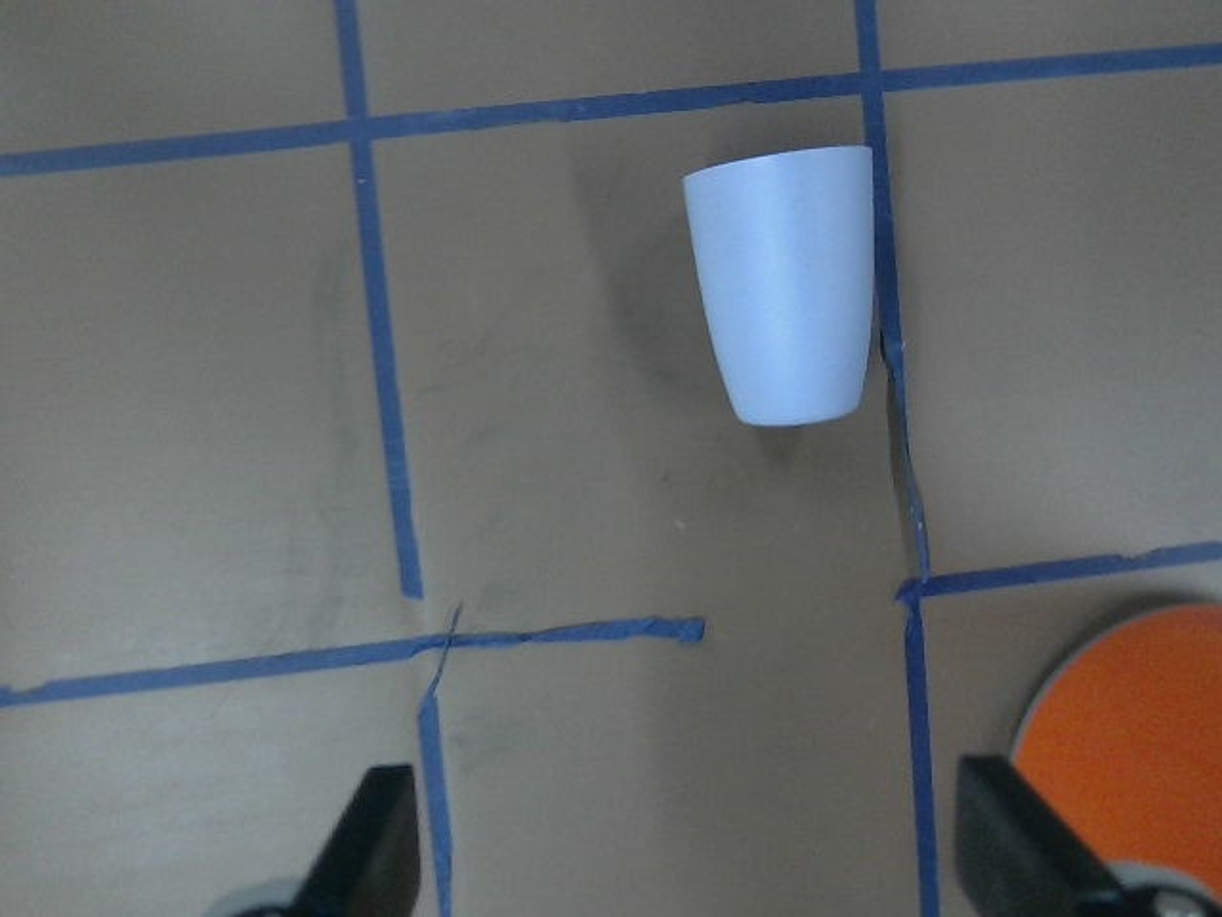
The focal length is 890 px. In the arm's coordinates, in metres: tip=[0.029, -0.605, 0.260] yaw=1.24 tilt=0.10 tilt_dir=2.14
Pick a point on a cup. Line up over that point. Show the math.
Cup: at (783, 220)
Spot straight below the gripper: (610, 569)
Offset right in the image ≈ 0.066 m
Offset up in the image ≈ 0.145 m
Image right, in the arm's axes = (cos(yaw), sin(yaw)) = (cos(1.24), sin(1.24)) = (0.325, 0.946)
Image up, in the arm's axes = (-sin(yaw), cos(yaw)) = (-0.946, 0.325)
Move = offset right * image right + offset up * image up = 0.066 * (0.325, 0.946) + 0.145 * (-0.946, 0.325) = (-0.116, 0.110) m
Goal = tip + move = (0.029, -0.605) + (-0.116, 0.110) = (-0.087, -0.495) m
Length of the move = sqrt((-0.116)^2 + 0.110^2) = 0.160 m
Lined up before moving (within 0.02 m)? 0.160 >= 0.02, so no
